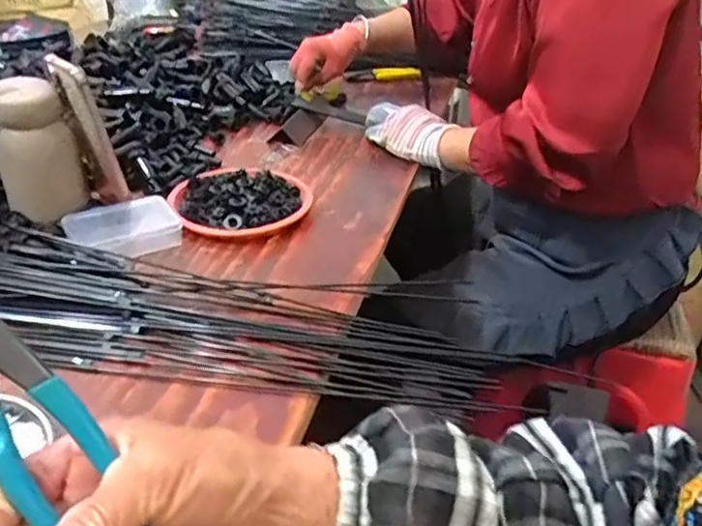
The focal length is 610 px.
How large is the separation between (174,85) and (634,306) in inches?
29.59

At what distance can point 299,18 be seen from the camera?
1260mm

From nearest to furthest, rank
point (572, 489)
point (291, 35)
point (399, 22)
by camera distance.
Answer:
point (572, 489)
point (399, 22)
point (291, 35)

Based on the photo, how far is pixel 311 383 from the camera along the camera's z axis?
45.9cm

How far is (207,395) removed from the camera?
1.463 feet

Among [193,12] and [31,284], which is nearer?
[31,284]

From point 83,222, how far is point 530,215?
0.56 metres

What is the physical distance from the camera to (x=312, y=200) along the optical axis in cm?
71.1

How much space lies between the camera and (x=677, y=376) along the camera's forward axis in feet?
3.04

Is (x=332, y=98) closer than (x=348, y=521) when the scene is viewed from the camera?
No

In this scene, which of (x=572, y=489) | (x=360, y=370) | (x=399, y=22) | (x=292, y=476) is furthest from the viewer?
(x=399, y=22)

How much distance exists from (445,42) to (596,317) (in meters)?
0.51

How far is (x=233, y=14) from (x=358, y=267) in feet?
2.99

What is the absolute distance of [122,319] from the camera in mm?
502

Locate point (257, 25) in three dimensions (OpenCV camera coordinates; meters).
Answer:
(-0.195, -0.496, 1.267)

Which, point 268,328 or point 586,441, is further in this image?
point 268,328

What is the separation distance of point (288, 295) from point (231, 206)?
0.553 ft

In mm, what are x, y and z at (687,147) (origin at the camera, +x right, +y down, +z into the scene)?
(424, -146, 765)

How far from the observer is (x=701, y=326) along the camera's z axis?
5.785 ft

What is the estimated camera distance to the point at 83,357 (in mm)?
474

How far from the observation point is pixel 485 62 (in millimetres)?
771

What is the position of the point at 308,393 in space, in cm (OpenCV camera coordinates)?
(-3.1, 9.6, 44.9)

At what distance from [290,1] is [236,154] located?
62.3 cm
